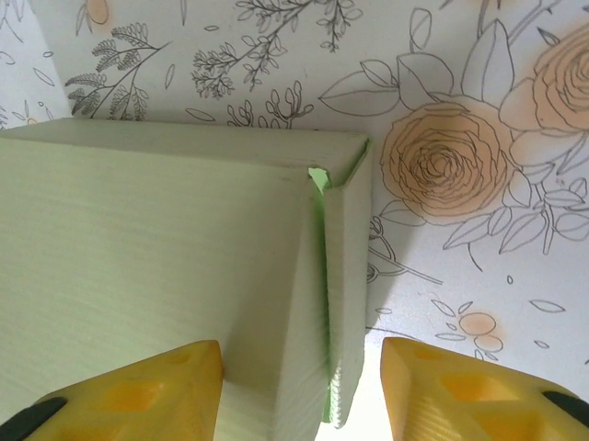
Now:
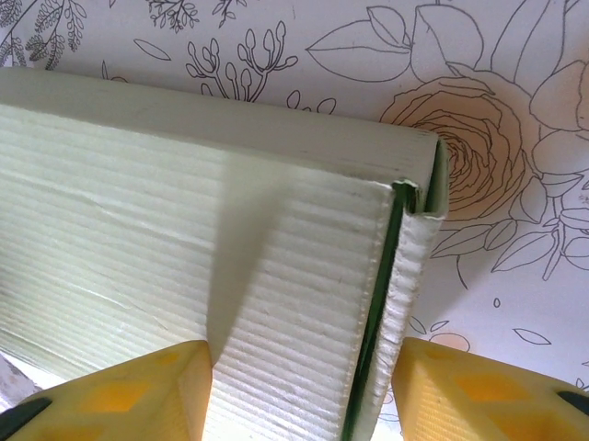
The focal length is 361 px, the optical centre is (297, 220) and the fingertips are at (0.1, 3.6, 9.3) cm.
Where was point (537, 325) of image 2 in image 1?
[549, 295]
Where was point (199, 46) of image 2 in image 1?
[236, 107]
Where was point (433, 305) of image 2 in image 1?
[456, 290]
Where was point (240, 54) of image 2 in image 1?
[268, 109]
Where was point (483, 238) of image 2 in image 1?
[486, 225]
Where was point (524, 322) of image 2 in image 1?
[537, 293]
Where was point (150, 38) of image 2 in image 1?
[198, 106]
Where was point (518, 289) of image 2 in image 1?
[525, 265]
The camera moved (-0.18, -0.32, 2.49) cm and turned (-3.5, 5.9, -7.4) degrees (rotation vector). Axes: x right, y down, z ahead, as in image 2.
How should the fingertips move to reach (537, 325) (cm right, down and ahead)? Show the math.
Same point in image 1: (549, 295)
Lens distortion: small
Without the rotation = (549, 295) rotated by (3.5, -5.9, 7.4) degrees = (485, 296)
Disparity in x = 485 - 537 = -52 px
Pixels from centre = 485 - 297 = 188 px
Depth = (focal length · move right - pixels from centre · move ahead) / disparity = (361 · (-0.18) - 188 · 2.49) / (-52) = (-64.98 - 468.12) / (-52) = -533.1 / (-52) = 10.3 cm
Right of the camera = (x - centre x) · depth / focal length = (537 - 297) · 10.3 / 361 = 6.8 cm
Down from the camera = (y - centre y) · depth / focal length = (325 - 220) · 10.3 / 361 = 3.0 cm
Offset = (right, down, depth) - fingertips = (6.8, 3.0, 10.3) - (0.1, 3.6, 9.3) = (6.7, -0.6, 1.0) cm
Would closing now pinch that exact spot? no
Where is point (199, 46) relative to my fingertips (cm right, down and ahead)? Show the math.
Same point in image 1: (236, 107)
Lens distortion: small
Without the rotation = (236, 107) rotated by (3.5, -5.9, 7.4) degrees = (213, 70)
Disparity in y = 70 - 46 = 24 px
Pixels from centre = 70 - 220 = -150 px
Depth = (focal length · move down - pixels from centre · move ahead) / disparity = (361 · (-0.32) - (-150) · 2.49) / 24 = (-115.52 - (-373.5)) / 24 = 257.98 / 24 = 10.7 cm
Right of the camera = (x - centre x) · depth / focal length = (199 - 297) · 10.7 / 361 = -2.9 cm
Down from the camera = (y - centre y) · depth / focal length = (46 - 220) · 10.7 / 361 = -5.2 cm
Offset = (right, down, depth) - fingertips = (-2.9, -5.2, 10.7) - (0.1, 3.6, 9.3) = (-3.0, -8.8, 1.4) cm
Would closing now pinch that exact spot? no
